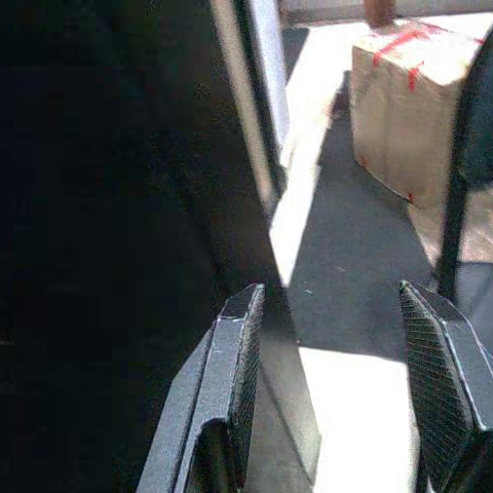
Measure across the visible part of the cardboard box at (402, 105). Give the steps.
Real size ~ 37.5 cm
Opposite edges: (384, 184), (422, 24)
Size in pixels = sqrt((422 - 384)**2 + (184 - 24)**2) = 164 px
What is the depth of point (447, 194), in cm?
41.0
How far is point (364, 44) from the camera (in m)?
0.93
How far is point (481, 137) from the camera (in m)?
0.36
